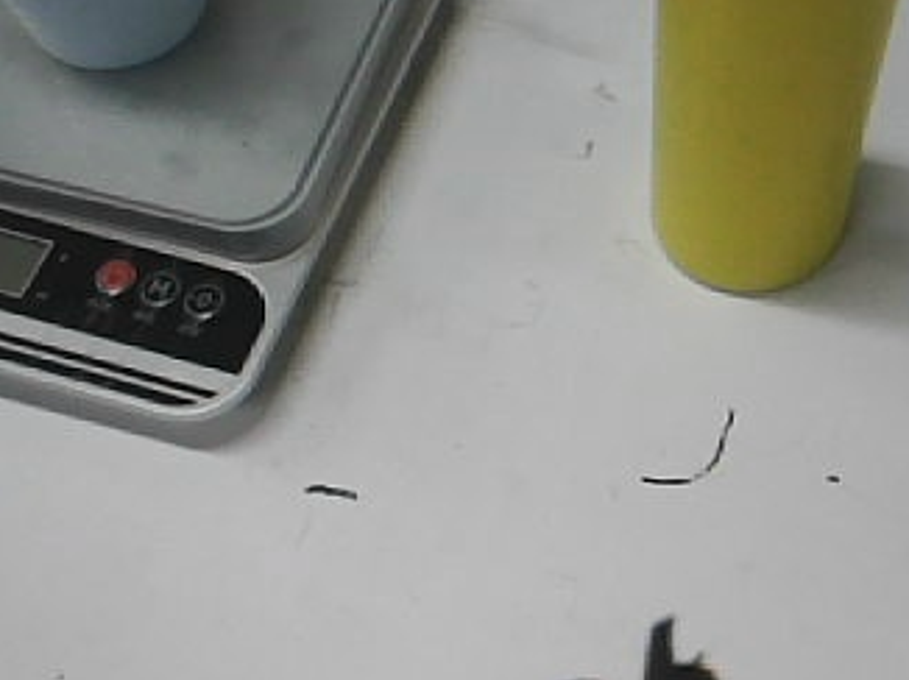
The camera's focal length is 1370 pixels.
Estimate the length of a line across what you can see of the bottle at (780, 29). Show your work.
Actual span ≈ 6.0 cm
Edge pixels: (656, 26), (887, 33)
Span in pixels = sqrt((887 - 656)^2 + (33 - 26)^2) = 231 px
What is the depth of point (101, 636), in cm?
38.3
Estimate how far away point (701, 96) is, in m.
0.367
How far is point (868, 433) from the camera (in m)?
0.415
